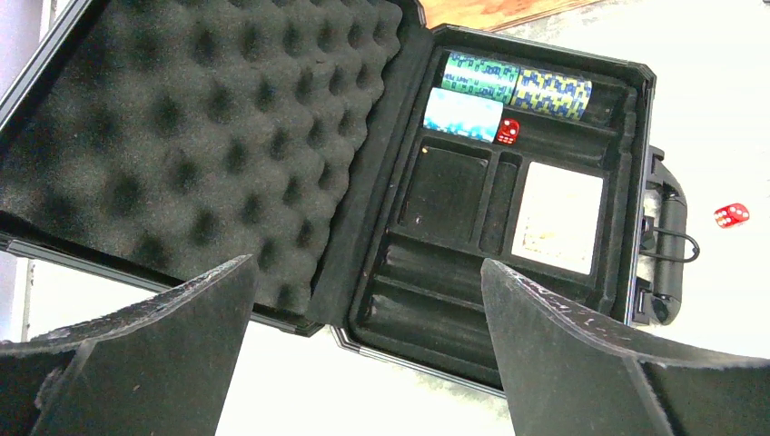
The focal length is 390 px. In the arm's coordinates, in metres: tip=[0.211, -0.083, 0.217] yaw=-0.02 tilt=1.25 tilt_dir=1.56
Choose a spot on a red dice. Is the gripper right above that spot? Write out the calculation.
Red dice: pixel (731, 215)
Where the gripper would land: (380, 323)
Gap right in the image ≈ 0.312 m
Gap up in the image ≈ 0.094 m
Image right, in the arm's axes = (cos(yaw), sin(yaw)) = (cos(-0.02), sin(-0.02)) = (1.000, -0.020)
Image up, in the arm's axes = (-sin(yaw), cos(yaw)) = (0.020, 1.000)
Move = gap right × image right + gap up × image up = 0.312 × (1.000, -0.020) + 0.094 × (0.020, 1.000) = (0.314, 0.088) m
Target = tip + move = (0.211, -0.083) + (0.314, 0.088) = (0.525, 0.005) m
Distance to move = √(0.314² + 0.088²) = 0.326 m
Lined up (within 0.02 m)? 0.326 ≥ 0.02, so no
